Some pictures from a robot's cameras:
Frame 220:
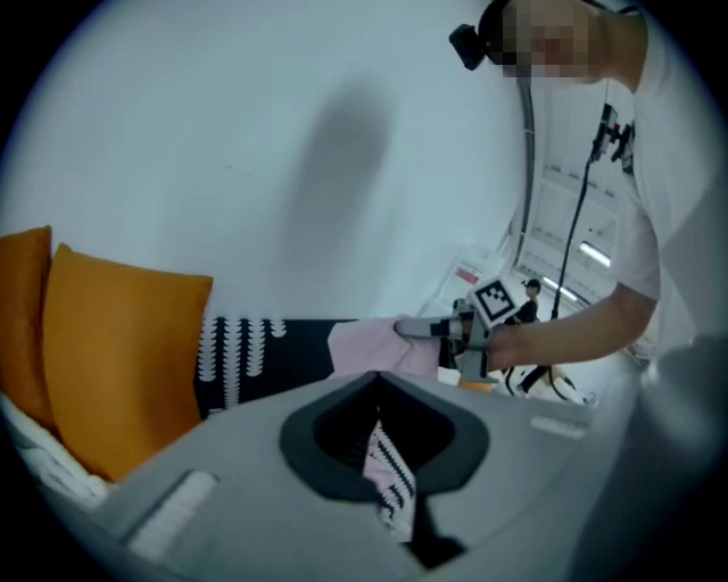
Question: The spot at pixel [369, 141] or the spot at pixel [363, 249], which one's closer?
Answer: The spot at pixel [369, 141] sits closer.

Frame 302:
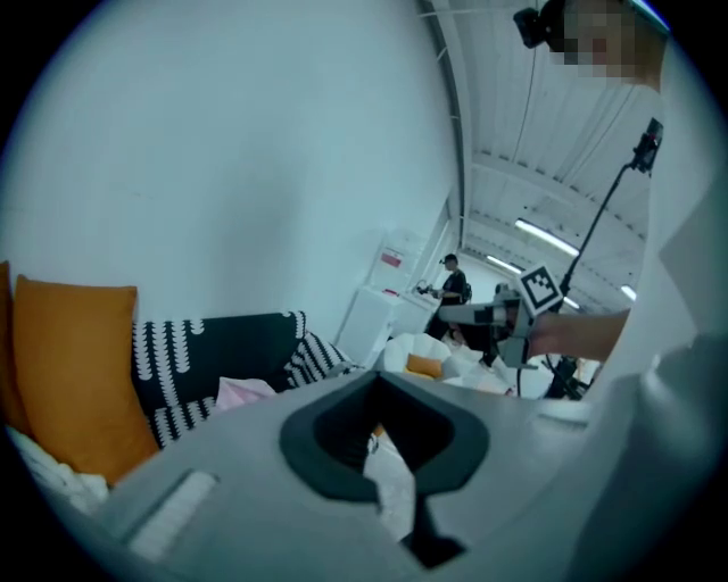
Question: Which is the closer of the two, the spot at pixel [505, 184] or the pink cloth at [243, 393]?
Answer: The closer one is the pink cloth at [243, 393].

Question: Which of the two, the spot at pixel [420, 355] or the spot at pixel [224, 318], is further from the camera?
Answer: The spot at pixel [420, 355] is further.

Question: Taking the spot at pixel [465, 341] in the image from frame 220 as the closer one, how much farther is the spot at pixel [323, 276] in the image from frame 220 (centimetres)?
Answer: The gap is 33.1 centimeters.

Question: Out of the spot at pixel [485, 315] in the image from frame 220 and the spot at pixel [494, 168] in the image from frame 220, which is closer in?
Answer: The spot at pixel [485, 315] in the image from frame 220, it seems.

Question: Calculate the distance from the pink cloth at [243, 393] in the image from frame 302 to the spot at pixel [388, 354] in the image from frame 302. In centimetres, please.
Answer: Roughly 136.4 centimeters.

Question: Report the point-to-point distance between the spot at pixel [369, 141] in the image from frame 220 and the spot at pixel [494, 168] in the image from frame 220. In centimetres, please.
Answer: Straight line: 115.1 centimeters.

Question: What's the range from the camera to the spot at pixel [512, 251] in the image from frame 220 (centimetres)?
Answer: Approximately 364.4 centimeters.

